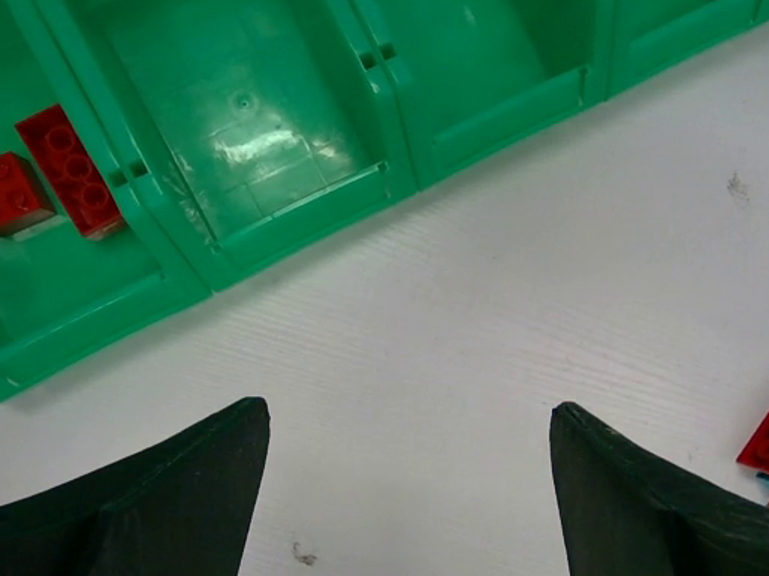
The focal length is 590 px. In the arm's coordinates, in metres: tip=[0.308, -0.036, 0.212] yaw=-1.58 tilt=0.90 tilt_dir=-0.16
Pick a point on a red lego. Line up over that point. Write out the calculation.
Red lego: at (2, 190)
Where the gripper would land: (355, 375)
Offset right in the picture ~ -0.180 m
Offset up in the picture ~ 0.095 m
Picture right, in the arm's axes = (cos(yaw), sin(yaw)) = (cos(-1.58), sin(-1.58)) = (-0.009, -1.000)
Picture up, in the arm's axes = (-sin(yaw), cos(yaw)) = (1.000, -0.009)
Move = offset right * picture right + offset up * picture up = -0.180 * (-0.009, -1.000) + 0.095 * (1.000, -0.009) = (0.097, 0.179) m
Goal = tip + move = (0.308, -0.036) + (0.097, 0.179) = (0.405, 0.143) m
Distance to move = sqrt(0.097**2 + 0.179**2) = 0.204 m
Lined up before moving (within 0.02 m)? 0.204 >= 0.02, so no
